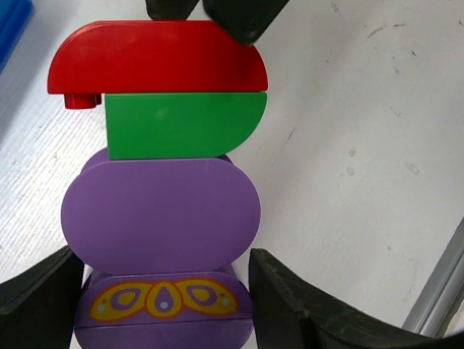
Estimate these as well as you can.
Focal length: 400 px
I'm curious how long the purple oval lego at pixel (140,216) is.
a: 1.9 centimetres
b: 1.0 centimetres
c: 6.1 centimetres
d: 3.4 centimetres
c
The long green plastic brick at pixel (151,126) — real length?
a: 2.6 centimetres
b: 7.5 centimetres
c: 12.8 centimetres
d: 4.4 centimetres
d
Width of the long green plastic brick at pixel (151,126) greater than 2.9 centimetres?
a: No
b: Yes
a
